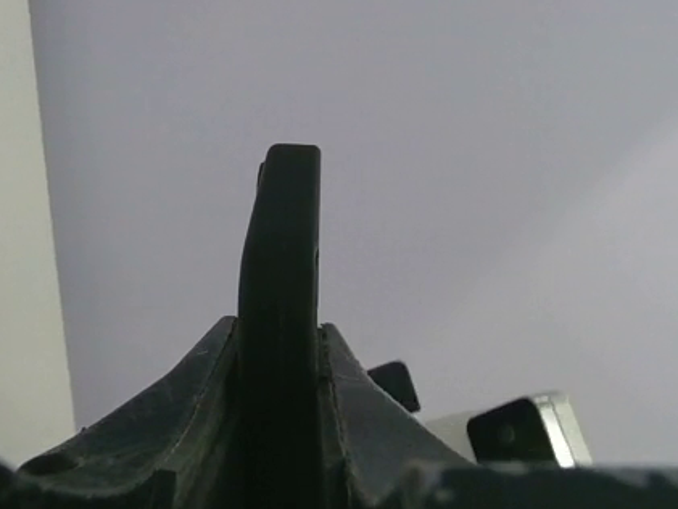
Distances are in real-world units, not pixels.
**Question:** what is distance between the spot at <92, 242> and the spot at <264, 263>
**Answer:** 77.1 cm.

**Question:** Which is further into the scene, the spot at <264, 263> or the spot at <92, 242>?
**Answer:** The spot at <92, 242>.

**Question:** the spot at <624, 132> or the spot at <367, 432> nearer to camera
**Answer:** The spot at <367, 432>.

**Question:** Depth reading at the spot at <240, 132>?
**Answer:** 83.2 cm.

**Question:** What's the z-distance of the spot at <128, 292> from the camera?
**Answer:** 82.8 cm.

